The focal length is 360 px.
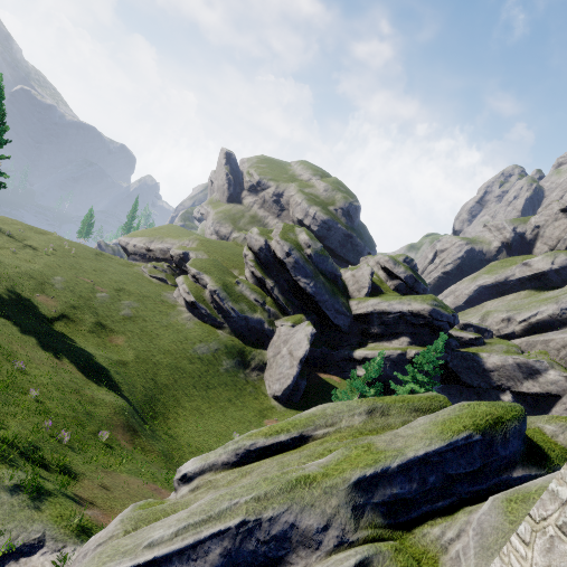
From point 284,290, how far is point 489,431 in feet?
137

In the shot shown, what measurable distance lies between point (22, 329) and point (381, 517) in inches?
1143

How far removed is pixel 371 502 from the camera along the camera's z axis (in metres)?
6.40

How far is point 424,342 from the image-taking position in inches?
1681

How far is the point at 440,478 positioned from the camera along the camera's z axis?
6.78 metres

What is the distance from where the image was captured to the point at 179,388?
32.7 meters

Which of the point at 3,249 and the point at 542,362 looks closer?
the point at 3,249

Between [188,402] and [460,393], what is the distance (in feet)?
109

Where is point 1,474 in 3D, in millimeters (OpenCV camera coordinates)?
(-8876, 6018, 10341)

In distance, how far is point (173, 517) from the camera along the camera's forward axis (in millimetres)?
6585

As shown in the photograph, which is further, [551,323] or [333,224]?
[333,224]

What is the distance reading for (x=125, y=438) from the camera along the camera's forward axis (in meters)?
21.6

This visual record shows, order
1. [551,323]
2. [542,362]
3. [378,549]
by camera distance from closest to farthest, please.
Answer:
1. [378,549]
2. [542,362]
3. [551,323]

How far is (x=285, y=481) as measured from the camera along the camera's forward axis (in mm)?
6511

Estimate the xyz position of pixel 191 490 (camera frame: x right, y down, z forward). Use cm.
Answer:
(-207, 465, 772)

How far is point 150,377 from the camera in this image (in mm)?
31496

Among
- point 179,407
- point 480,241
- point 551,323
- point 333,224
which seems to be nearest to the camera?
point 179,407

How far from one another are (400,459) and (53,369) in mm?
24393

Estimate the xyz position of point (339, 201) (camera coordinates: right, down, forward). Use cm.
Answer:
(1094, -1631, 7387)

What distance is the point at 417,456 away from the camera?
22.1ft

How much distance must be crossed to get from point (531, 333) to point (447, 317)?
19.4 metres

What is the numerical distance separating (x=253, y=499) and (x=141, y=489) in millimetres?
12875

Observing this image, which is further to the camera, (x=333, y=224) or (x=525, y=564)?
(x=333, y=224)
